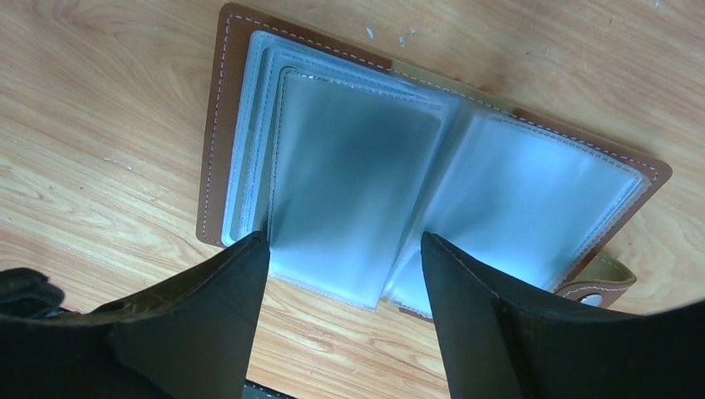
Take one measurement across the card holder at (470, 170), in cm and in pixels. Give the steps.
True size ≈ 17.4 cm
Opposite edges: (208, 124), (627, 269)
Apparent size = √((627 − 208)² + (269 − 124)²) = 443 px
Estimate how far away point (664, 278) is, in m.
0.146
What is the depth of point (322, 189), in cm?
13.4
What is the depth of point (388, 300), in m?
0.164
